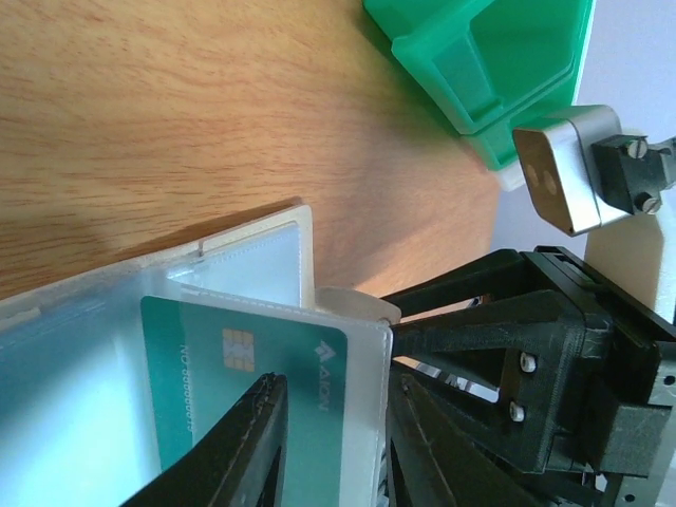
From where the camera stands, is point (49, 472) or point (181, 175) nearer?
point (49, 472)

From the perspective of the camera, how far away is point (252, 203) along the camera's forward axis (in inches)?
5.60

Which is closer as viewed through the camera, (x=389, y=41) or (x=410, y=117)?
(x=389, y=41)

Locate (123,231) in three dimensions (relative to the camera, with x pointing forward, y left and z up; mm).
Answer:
(102, 53, 5)

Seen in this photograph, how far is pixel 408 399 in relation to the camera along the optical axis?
3.12 inches

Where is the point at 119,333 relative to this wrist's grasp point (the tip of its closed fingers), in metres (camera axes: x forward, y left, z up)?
(0.006, 0.053, 0.013)

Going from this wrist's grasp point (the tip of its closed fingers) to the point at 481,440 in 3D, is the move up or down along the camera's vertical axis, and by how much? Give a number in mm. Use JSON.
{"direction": "down", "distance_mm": 36}

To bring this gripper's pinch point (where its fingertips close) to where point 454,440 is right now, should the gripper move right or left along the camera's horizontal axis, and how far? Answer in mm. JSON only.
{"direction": "right", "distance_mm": 18}

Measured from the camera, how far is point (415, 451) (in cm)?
6.5

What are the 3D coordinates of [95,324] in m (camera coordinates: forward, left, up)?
(0.096, 0.056, -0.017)

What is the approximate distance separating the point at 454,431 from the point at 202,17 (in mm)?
116

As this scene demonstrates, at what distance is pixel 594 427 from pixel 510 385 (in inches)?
1.08

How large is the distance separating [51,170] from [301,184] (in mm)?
93

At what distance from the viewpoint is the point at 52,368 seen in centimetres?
8.9

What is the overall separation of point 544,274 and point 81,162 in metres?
0.160

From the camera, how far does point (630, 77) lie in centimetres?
53.2

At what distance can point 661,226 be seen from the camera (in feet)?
0.440

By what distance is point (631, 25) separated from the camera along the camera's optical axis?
0.523 meters

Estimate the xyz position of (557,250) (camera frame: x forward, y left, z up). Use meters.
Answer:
(0.197, -0.107, 0.000)

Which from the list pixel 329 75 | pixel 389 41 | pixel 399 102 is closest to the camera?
pixel 329 75

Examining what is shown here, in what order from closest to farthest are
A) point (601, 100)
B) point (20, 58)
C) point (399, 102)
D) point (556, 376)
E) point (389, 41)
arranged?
point (20, 58) < point (556, 376) < point (389, 41) < point (399, 102) < point (601, 100)

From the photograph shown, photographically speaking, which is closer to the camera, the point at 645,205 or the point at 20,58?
the point at 20,58

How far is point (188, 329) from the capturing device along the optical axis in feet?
0.333

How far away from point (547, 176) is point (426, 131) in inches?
5.59

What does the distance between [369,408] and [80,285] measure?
72 mm

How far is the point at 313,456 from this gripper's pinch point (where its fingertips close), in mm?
17

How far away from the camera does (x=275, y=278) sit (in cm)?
15.3
